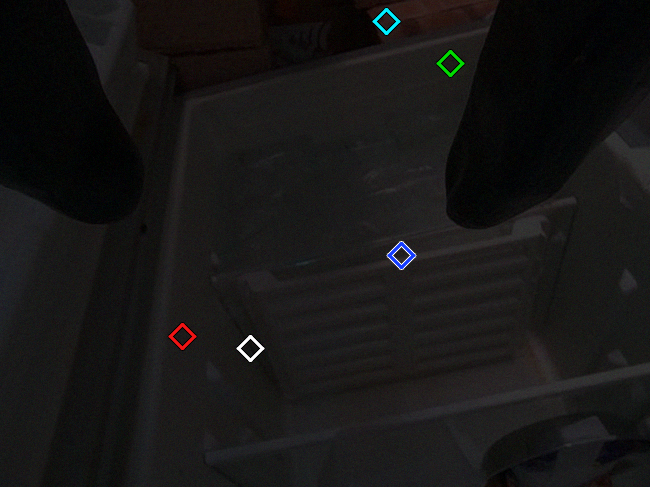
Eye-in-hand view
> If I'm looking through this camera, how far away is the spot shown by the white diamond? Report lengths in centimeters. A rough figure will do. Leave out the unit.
56
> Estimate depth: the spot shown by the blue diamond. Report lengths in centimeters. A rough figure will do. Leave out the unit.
48
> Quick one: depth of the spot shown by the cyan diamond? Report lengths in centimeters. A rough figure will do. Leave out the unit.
66
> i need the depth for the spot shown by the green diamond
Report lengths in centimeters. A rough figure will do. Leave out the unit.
60
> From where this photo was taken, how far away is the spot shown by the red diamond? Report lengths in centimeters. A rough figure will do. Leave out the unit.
41
